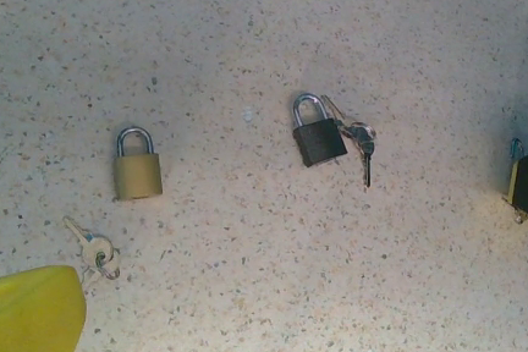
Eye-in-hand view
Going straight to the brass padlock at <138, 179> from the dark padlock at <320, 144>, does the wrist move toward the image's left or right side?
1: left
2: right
1
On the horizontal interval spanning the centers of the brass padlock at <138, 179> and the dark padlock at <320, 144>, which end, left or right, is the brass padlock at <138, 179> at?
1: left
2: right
1
